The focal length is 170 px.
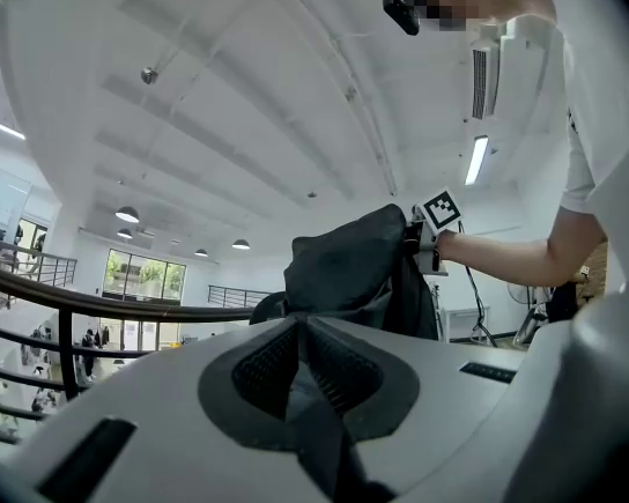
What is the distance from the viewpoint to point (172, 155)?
2807mm

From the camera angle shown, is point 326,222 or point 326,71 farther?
point 326,222

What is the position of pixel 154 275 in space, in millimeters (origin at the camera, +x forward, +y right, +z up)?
(5766, -6775, -1225)

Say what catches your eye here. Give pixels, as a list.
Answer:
- dark cloth (346, 265)

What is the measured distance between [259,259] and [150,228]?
14.059 feet

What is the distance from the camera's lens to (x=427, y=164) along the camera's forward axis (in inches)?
122.06

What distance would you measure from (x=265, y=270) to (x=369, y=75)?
19.261ft

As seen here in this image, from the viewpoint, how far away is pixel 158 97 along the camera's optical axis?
4.950 ft

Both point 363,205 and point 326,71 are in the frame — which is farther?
point 363,205

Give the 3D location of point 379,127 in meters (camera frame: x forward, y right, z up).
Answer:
(2.280, 1.067, 1.907)

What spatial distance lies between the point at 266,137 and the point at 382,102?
2073 mm

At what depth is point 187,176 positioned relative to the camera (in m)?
3.478

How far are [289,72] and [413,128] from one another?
2.112 meters

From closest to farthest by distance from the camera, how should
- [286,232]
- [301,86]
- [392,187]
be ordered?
[301,86]
[392,187]
[286,232]

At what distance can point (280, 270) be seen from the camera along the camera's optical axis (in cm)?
576.2

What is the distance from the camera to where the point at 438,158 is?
2.883 m

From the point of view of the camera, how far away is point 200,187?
12.480ft

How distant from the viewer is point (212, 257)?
7.063m
